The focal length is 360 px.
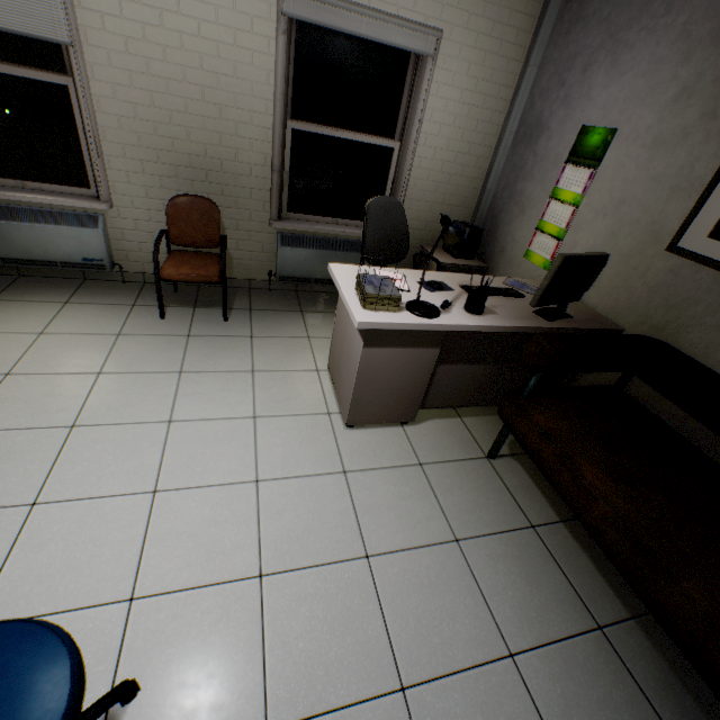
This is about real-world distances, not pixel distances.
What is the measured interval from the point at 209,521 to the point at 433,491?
1232 millimetres

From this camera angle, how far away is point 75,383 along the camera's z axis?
7.68 feet

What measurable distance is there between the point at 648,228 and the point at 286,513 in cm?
280

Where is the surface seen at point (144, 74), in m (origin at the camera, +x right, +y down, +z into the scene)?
(-1.64, -2.17, 2.74)

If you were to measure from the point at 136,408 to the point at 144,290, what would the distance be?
170 centimetres

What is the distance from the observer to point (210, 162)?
317 centimetres

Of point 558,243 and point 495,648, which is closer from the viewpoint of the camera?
point 495,648

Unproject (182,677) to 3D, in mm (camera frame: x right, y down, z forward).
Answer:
(-632, 1134, 1284)

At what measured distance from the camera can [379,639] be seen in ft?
4.86

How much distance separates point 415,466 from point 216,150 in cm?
308

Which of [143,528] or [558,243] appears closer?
[143,528]

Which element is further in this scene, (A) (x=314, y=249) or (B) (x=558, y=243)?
(A) (x=314, y=249)

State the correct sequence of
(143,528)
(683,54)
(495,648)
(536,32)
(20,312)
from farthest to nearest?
(536,32)
(20,312)
(683,54)
(143,528)
(495,648)

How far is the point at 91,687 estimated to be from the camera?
1224mm

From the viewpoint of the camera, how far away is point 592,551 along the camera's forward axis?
6.54 ft

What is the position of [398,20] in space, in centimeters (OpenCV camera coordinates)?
(31, -271, 288)

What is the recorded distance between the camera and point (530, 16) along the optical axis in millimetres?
3139

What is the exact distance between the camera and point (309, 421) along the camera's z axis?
2432 millimetres

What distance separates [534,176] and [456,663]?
11.7 feet

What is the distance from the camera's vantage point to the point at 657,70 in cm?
225

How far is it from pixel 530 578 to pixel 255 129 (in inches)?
149

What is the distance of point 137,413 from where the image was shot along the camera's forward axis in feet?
7.30

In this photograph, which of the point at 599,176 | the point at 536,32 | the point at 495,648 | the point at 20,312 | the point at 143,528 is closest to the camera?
the point at 495,648
